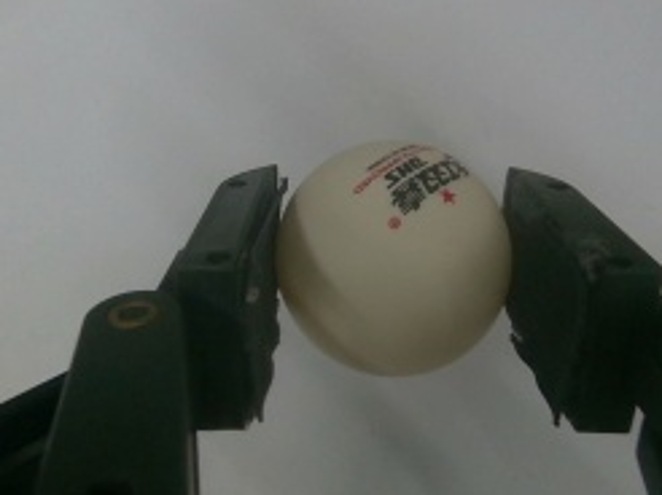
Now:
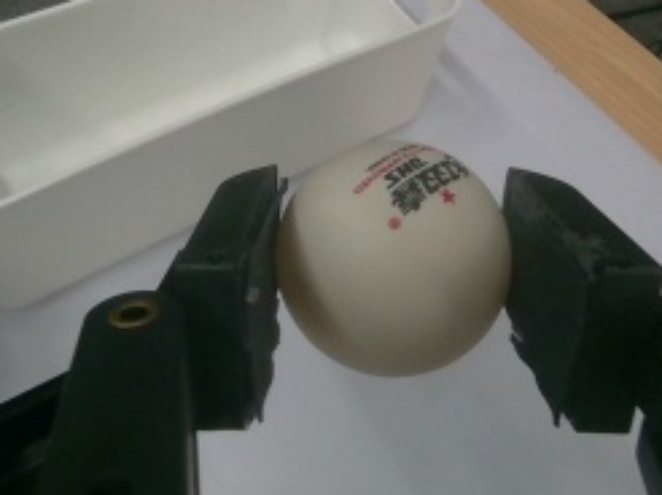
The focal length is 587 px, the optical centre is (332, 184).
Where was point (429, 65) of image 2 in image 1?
out of view
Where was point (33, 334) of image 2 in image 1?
out of view
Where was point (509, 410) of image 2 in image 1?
[330, 120]
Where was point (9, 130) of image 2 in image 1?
out of view
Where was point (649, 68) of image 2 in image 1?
out of view
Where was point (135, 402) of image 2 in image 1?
on the gripper
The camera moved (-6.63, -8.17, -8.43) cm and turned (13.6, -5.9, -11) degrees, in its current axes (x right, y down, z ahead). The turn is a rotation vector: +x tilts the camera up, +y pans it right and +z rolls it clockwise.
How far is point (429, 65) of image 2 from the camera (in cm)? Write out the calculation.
In image 1: out of view, so can't triangulate
Depth ~ 31.9 cm
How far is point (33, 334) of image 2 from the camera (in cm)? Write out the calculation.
In image 1: out of view, so can't triangulate
Depth ~ 28.8 cm
